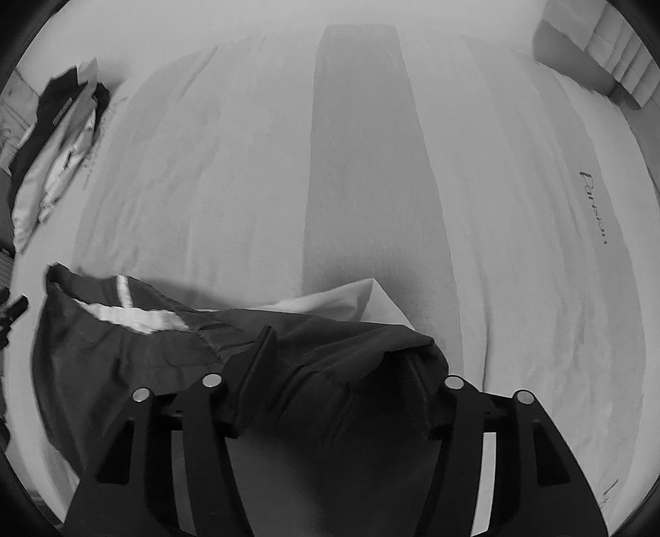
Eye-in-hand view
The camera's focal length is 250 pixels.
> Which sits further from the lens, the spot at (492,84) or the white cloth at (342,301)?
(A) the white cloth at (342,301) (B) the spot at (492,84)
(B)
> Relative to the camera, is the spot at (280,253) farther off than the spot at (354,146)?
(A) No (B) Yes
(A)
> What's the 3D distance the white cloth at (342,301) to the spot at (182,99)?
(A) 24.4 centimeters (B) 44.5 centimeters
(B)
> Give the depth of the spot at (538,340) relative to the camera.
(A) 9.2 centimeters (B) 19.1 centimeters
(B)
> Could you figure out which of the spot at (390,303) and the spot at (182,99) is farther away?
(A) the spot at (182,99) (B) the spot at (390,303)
(A)
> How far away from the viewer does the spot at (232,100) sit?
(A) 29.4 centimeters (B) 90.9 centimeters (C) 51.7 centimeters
(A)
